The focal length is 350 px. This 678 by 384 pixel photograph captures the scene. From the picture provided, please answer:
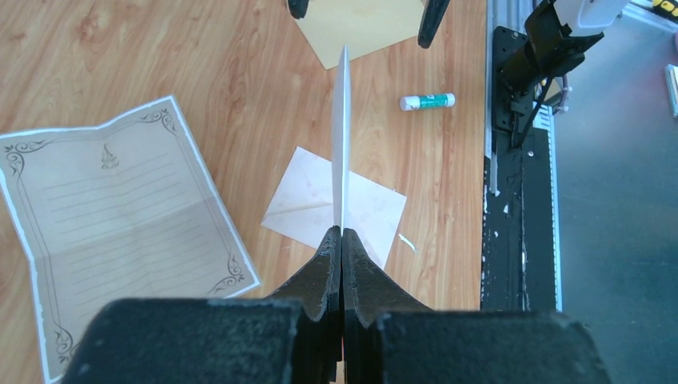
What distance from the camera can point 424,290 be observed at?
443 millimetres

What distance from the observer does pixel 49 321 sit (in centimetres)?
30.0

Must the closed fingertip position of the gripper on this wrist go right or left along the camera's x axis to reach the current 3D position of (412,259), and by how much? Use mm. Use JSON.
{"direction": "right", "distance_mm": 88}

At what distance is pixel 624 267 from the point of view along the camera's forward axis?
0.535 metres

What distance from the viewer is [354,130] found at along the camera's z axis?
477mm

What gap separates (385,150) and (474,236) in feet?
0.565

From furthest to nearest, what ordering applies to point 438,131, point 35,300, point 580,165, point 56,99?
point 580,165, point 438,131, point 56,99, point 35,300

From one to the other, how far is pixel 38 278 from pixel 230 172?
20.7 centimetres

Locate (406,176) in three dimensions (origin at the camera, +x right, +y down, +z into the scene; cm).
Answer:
(8.5, -2.6, 48.0)

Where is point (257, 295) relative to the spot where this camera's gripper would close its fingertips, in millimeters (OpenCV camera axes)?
(-97, 96, 241)

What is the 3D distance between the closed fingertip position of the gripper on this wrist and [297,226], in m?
0.279

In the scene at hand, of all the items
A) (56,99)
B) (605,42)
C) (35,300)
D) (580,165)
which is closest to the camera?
(35,300)

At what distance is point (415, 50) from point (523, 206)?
0.291 metres

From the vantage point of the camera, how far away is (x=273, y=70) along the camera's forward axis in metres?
0.470

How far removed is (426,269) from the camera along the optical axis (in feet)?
1.480

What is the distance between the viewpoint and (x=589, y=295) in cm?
50.4

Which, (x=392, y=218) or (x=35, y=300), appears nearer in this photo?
(x=35, y=300)

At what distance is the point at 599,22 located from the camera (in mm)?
410

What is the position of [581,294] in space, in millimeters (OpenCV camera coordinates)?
(346, 144, 500)

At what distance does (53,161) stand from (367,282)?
1.345ft

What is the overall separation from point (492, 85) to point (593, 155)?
0.703 feet

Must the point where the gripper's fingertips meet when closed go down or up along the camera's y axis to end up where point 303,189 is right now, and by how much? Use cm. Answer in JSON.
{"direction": "up", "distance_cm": 2.5}

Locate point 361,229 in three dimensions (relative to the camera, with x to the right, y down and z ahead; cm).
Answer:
(2.1, 4.3, 44.2)

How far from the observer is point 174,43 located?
0.443 m

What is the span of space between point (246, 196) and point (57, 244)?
0.625ft

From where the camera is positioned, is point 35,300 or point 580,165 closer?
point 35,300

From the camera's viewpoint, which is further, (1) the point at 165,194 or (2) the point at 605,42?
(2) the point at 605,42
